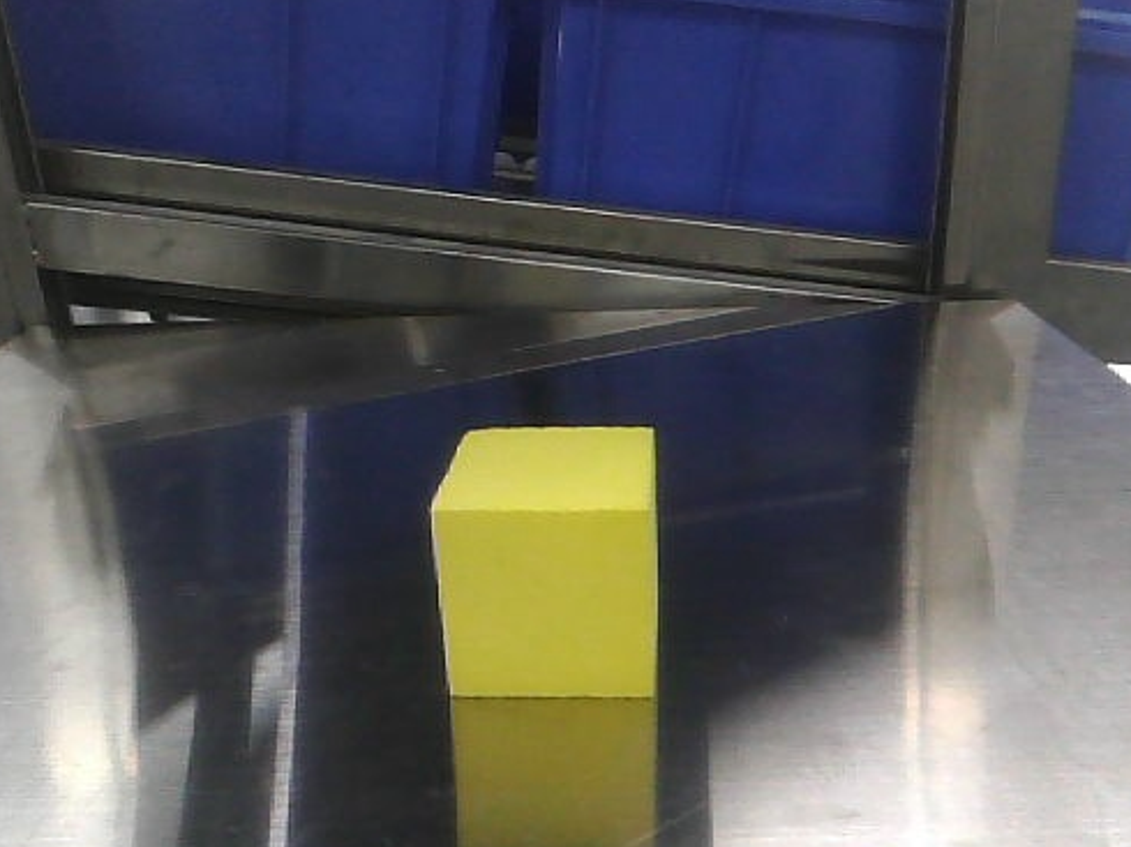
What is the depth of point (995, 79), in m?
0.683
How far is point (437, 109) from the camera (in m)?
0.771
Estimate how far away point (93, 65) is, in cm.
74.4
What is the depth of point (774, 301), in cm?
76.2
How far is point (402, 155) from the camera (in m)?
0.786
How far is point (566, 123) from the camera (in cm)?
76.1
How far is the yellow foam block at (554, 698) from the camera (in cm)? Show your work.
Real size ≈ 5.9 cm
Opposite edges: (451, 698), (656, 698)
Size in pixels = 656 − 451 = 205 px
Focal length ≈ 1140 px
Depth = focal length × real size ÷ size in pixels = 1140 × 5.9 ÷ 205 = 32.8 cm
